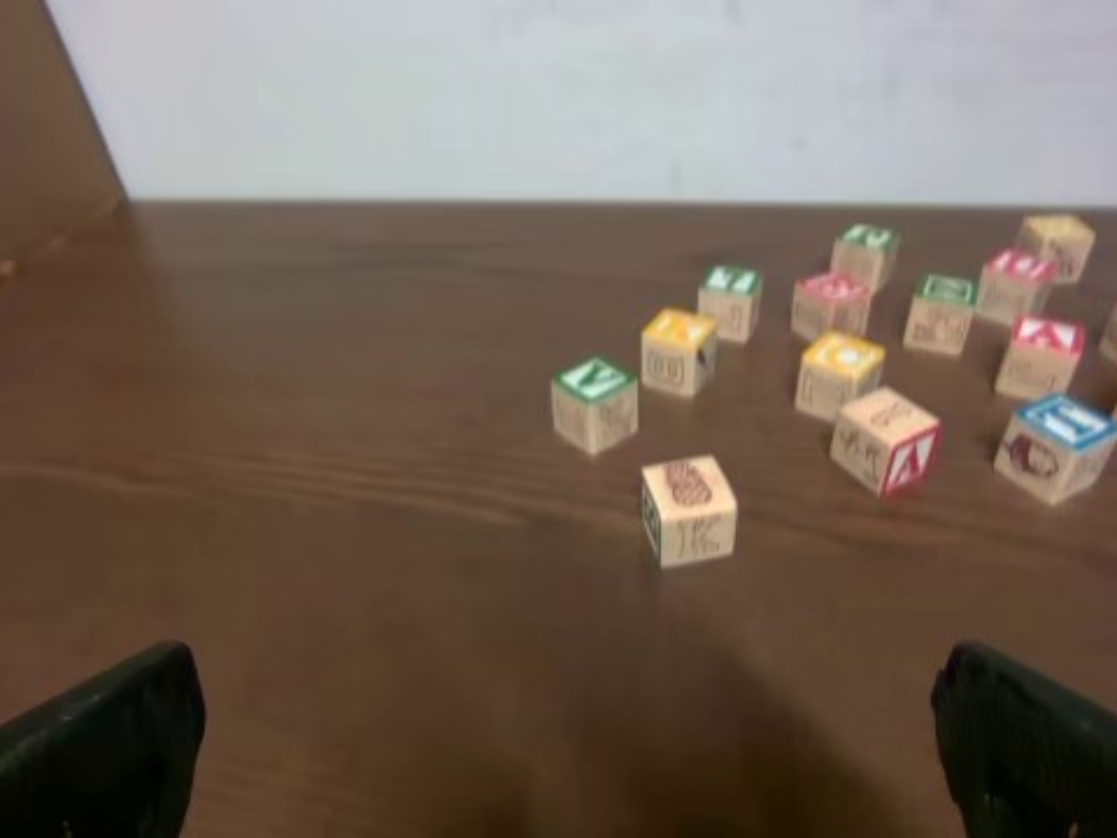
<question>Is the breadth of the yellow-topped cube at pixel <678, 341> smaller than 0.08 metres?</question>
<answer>yep</answer>
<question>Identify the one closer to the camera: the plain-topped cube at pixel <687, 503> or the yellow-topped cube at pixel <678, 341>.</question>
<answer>the plain-topped cube</answer>
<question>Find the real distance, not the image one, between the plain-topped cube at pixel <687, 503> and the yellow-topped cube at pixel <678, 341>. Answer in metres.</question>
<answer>0.114 metres</answer>
